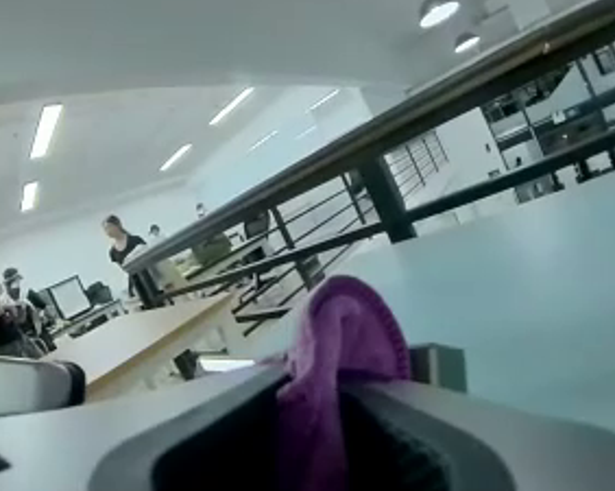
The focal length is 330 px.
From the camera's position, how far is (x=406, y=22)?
14.316 ft

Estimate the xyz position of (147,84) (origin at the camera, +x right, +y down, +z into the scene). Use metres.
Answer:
(-1.198, -1.169, 2.102)

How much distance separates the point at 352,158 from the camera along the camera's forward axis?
0.771 metres

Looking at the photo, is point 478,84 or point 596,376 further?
point 478,84

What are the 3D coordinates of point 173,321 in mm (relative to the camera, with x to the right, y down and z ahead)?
(-426, 250, 1010)

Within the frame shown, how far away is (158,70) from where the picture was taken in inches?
82.06

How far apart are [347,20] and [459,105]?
4.277 metres

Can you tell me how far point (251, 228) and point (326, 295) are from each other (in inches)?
148.54

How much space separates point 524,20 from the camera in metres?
4.126

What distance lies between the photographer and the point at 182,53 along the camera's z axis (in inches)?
88.04

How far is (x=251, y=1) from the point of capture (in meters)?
2.669

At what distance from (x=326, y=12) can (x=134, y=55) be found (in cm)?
265.7

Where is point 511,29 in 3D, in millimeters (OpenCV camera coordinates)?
(3692, -3760, 4529)

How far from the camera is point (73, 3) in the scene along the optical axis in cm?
153.0

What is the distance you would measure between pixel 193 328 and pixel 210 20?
2662 mm

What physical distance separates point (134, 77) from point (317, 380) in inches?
99.31

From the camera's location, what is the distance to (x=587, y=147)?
1.663ft

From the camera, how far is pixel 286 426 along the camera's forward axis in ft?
0.318
